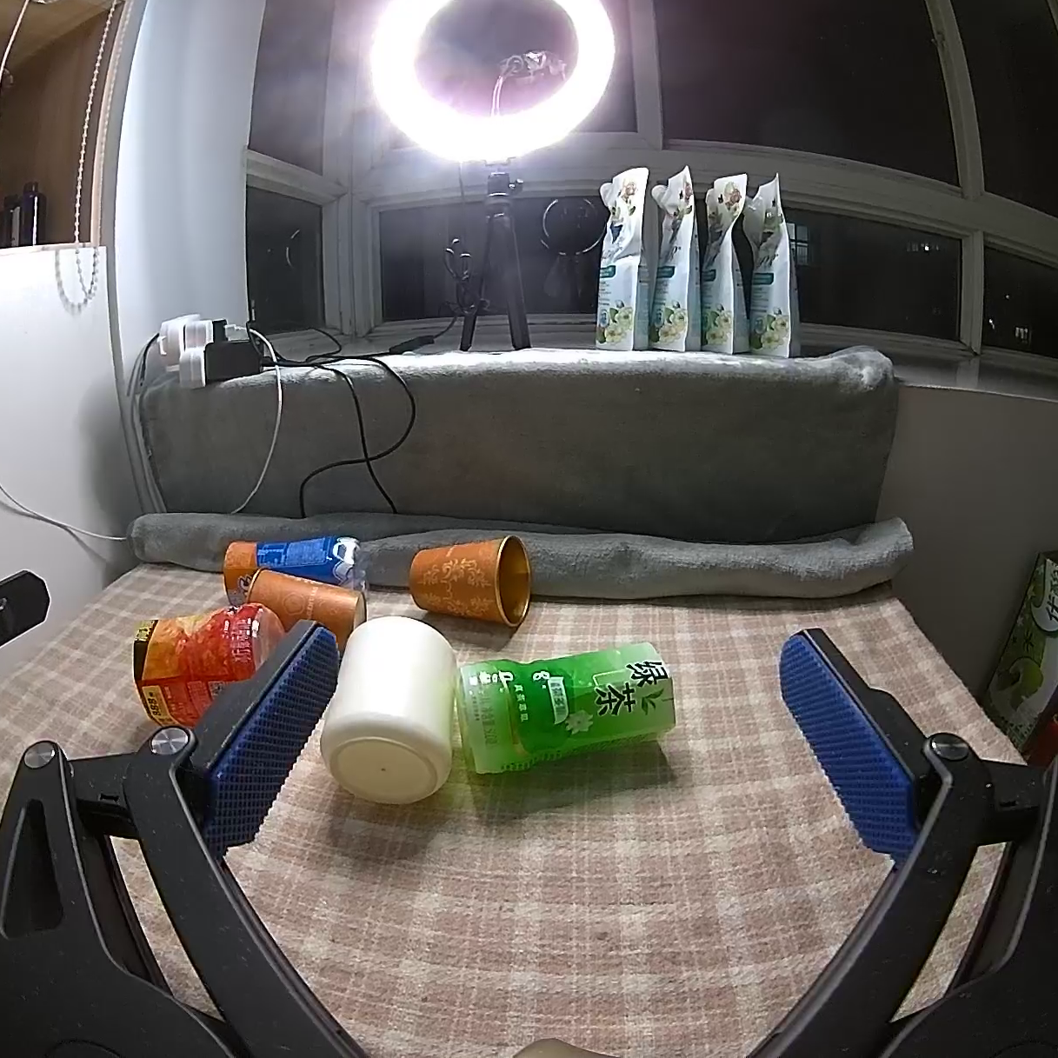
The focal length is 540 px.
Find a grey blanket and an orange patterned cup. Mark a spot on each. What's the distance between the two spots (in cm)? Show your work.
Grey blanket: pixel (573, 561), depth ≈ 45.6 cm
Orange patterned cup: pixel (471, 581), depth ≈ 40.3 cm
Gap in the image plane ≈ 8.0 cm
Depth gap = 45.6 − 40.3 = 5.3 cm
Distance = √(gap in the image plane² + depth gap²) = √(8.0² + 5.3²) = 9.6 cm
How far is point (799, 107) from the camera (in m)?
0.980
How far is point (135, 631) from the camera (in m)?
0.378
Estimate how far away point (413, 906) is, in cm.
18.7
